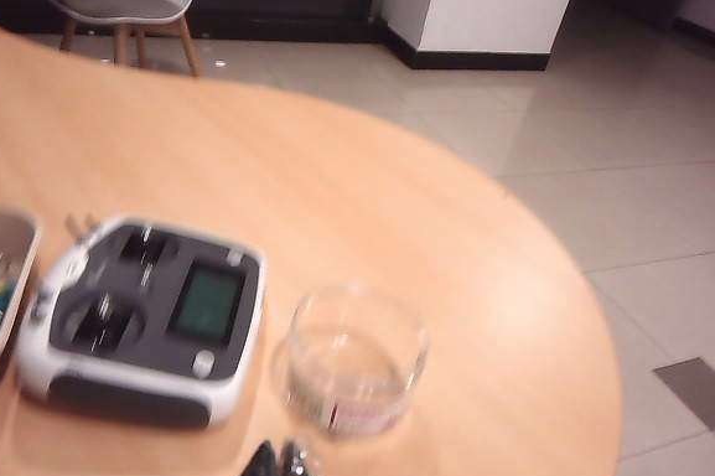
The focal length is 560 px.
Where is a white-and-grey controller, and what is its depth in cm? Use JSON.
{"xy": [145, 312], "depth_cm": 38.7}
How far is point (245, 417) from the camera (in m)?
0.394
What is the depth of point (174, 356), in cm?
36.8
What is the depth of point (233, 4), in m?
3.009
